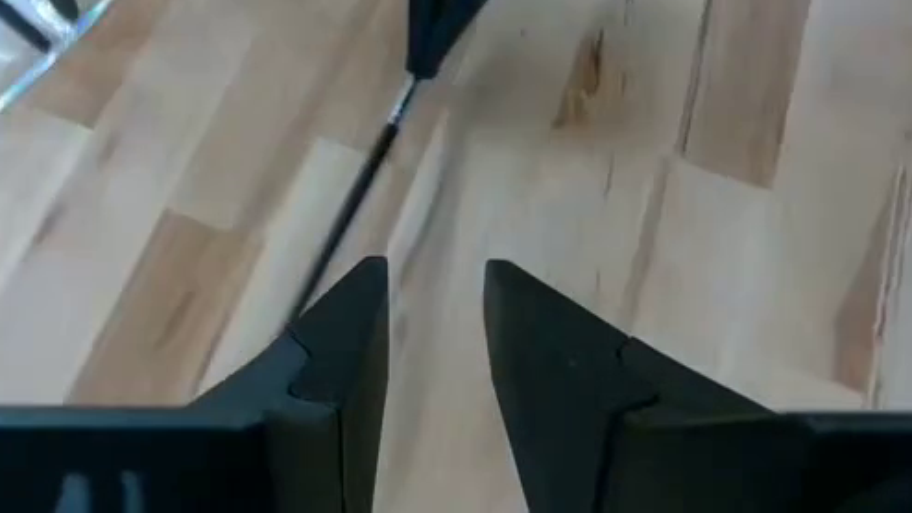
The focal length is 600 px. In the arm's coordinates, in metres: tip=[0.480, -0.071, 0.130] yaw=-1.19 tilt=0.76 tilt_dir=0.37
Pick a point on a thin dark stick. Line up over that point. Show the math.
Thin dark stick: pixel (384, 141)
Spot straight below the gripper: (417, 368)
Error right in the image ≈ -0.012 m
Error up in the image ≈ 0.088 m
Image right, in the arm's axes = (cos(yaw), sin(yaw)) = (cos(-1.19), sin(-1.19)) = (0.372, -0.928)
Image up, in the arm's axes = (-sin(yaw), cos(yaw)) = (0.928, 0.372)
Move = error right × image right + error up × image up = -0.012 × (0.372, -0.928) + 0.088 × (0.928, 0.372) = (0.077, 0.044) m
Goal = tip + move = (0.480, -0.071) + (0.077, 0.044) = (0.557, -0.027) m
Length of the move = √(0.077² + 0.044²) = 0.089 m
Lined up to begin with (within 0.02 m)? 0.089 ≥ 0.02, so no
